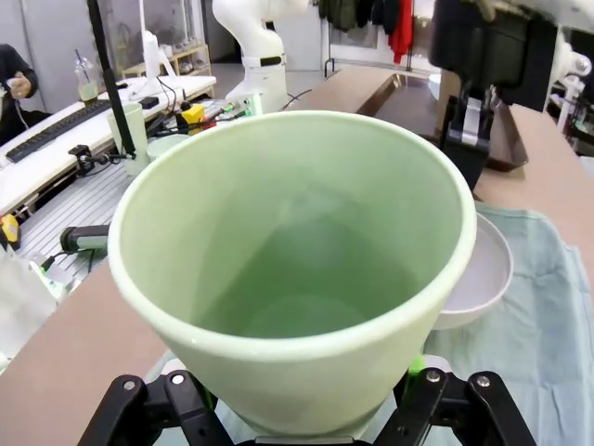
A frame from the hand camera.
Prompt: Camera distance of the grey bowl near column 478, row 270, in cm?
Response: 22.9 centimetres

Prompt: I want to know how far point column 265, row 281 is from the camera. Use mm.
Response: 141 millimetres

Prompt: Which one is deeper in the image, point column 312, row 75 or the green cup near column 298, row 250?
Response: point column 312, row 75

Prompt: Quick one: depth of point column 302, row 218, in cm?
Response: 12.9 centimetres

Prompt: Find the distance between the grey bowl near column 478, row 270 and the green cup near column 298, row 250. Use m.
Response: 0.167 metres

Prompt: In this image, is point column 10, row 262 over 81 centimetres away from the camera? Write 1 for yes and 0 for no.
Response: 0

